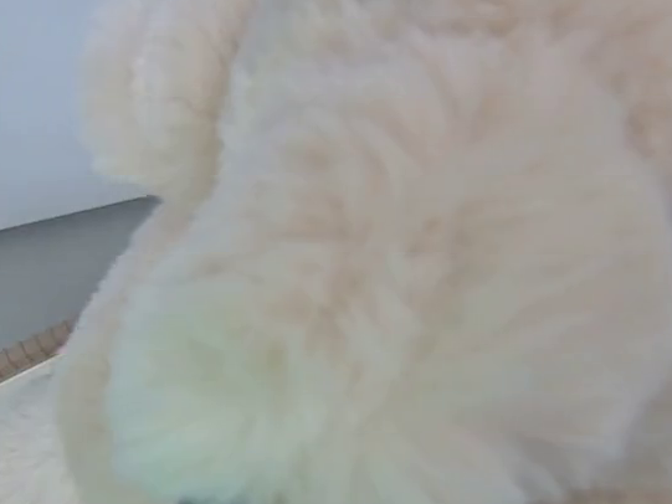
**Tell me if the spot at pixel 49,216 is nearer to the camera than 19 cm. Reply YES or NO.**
NO.

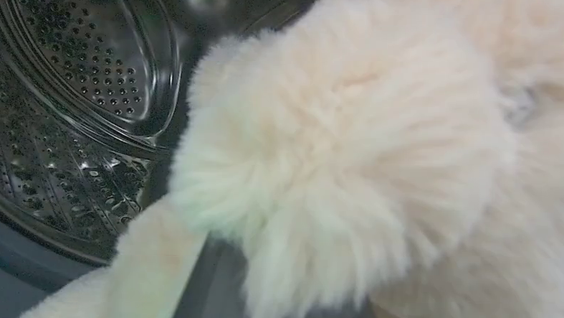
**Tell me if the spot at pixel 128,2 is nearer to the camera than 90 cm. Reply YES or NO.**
YES.

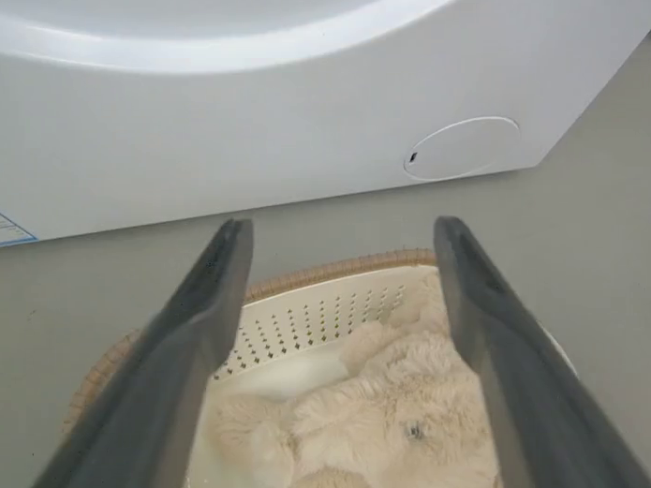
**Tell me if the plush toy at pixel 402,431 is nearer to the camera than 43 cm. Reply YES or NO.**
YES.

